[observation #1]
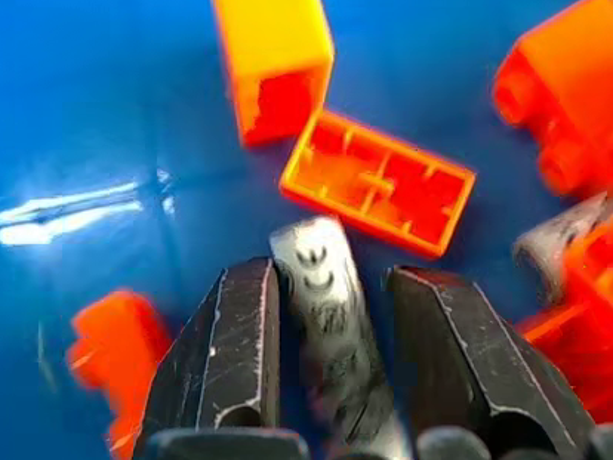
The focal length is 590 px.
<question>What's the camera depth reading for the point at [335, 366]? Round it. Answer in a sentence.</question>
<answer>Along the camera's viewing axis, the point at [335, 366] is 10 centimetres out.</answer>
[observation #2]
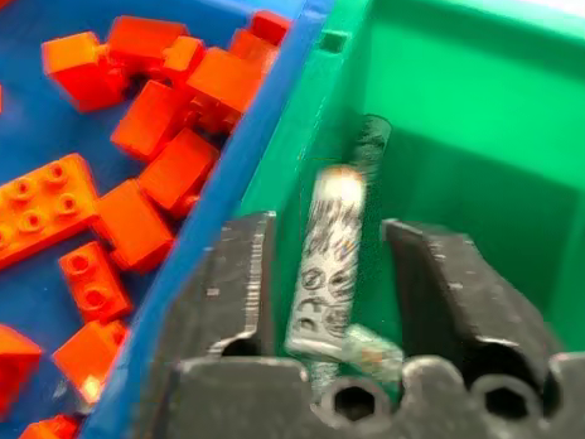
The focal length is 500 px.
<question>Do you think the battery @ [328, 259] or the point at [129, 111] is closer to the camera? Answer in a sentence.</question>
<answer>Measured from the camera, the closer of the battery @ [328, 259] and the point at [129, 111] is the battery @ [328, 259].</answer>
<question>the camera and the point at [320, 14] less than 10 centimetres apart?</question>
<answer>Nope</answer>
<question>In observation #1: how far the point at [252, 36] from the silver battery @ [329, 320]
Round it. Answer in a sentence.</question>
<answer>The estimated distance from the silver battery @ [329, 320] to the point at [252, 36] is 5 centimetres.</answer>
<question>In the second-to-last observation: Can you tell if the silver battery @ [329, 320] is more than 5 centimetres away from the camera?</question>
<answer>Yep</answer>
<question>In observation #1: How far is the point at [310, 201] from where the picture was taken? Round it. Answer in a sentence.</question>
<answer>The point at [310, 201] is at a depth of 11 centimetres.</answer>
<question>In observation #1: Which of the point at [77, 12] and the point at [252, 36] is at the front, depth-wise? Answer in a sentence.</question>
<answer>Out of the point at [77, 12] and the point at [252, 36], closest to the camera is the point at [252, 36].</answer>
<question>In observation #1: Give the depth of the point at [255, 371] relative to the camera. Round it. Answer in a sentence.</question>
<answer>The distance from the camera to the point at [255, 371] is 7 centimetres.</answer>
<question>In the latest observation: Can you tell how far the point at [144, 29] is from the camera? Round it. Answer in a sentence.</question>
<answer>The camera sees the point at [144, 29] at a depth of 23 centimetres.</answer>
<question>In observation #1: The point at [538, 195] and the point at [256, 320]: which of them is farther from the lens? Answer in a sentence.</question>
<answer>Comparing the point at [538, 195] with the point at [256, 320], the object at greater depth is the point at [538, 195].</answer>
